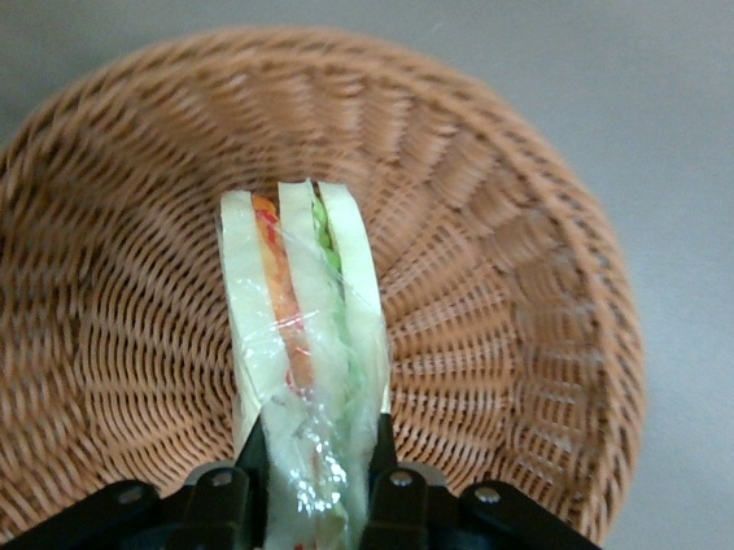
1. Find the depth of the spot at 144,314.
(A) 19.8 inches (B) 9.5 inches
(B)
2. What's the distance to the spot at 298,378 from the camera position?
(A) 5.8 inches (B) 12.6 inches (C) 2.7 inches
(A)
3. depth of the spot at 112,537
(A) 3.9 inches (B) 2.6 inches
(A)
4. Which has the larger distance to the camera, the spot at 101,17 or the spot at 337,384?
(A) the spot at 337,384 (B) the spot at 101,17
(B)
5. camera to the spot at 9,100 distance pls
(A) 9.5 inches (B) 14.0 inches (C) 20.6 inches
(A)
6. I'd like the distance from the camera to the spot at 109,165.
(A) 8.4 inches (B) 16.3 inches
(A)
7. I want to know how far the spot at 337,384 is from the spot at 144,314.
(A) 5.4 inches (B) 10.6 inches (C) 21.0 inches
(A)
